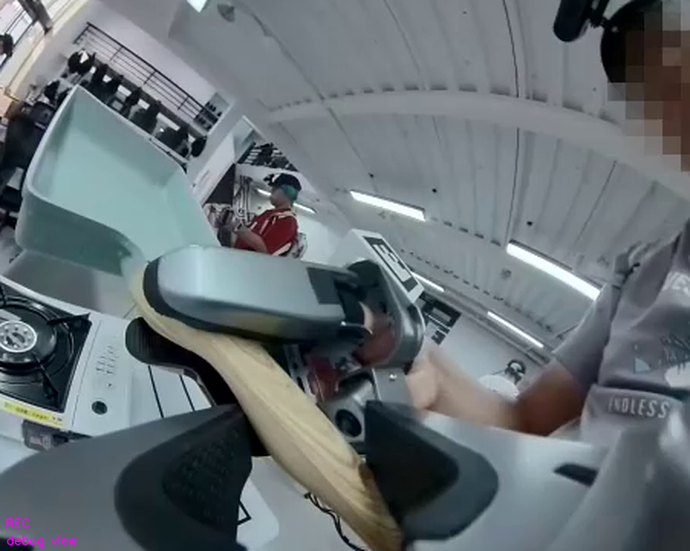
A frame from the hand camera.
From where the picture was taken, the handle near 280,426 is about seven centimetres away.
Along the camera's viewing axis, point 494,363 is four hundred seventy centimetres out.
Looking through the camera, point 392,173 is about three hundred ten centimetres away.
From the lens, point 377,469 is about seven centimetres away.
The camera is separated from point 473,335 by five hundred fifteen centimetres.
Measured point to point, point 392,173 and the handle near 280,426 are three hundred forty-three centimetres apart.
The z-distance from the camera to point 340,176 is four hundred seven centimetres.
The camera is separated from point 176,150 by two hundred twenty-two centimetres.
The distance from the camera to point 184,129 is two hundred seventeen centimetres.
